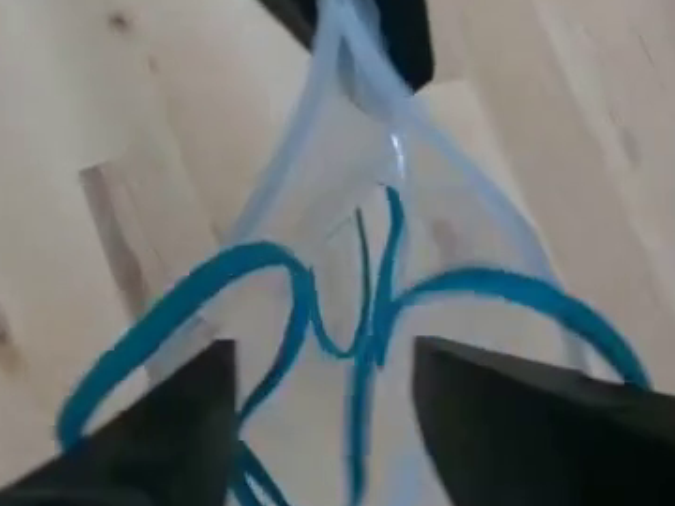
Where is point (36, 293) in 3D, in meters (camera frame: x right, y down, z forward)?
(-0.122, 0.016, 0.234)

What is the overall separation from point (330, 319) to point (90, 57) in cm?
15.3

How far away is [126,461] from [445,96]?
0.802 ft

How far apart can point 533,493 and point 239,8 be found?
251mm

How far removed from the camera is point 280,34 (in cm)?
26.9

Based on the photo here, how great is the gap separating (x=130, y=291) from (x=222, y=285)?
1.48 inches

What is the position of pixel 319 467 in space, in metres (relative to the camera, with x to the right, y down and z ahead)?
(-0.008, 0.086, 0.243)

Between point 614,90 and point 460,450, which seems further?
point 614,90

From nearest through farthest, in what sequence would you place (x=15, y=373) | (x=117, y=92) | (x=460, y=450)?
(x=460, y=450) → (x=15, y=373) → (x=117, y=92)

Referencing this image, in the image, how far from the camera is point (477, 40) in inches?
11.19

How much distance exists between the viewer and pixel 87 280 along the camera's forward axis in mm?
238

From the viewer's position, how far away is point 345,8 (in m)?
0.078

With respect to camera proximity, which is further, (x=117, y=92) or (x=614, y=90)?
(x=614, y=90)

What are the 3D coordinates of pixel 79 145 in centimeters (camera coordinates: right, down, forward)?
(-10.9, -4.6, 24.6)

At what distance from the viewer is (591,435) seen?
7.1 cm

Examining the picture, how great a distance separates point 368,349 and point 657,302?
129 mm

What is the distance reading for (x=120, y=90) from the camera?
25.3 cm

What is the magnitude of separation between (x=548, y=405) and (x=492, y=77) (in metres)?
0.231

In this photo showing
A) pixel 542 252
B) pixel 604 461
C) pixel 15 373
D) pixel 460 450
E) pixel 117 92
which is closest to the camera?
pixel 604 461

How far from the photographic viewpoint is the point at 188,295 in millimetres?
245

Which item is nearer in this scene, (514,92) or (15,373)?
(15,373)

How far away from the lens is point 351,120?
26.8cm

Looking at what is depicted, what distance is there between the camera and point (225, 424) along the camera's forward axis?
0.090 metres
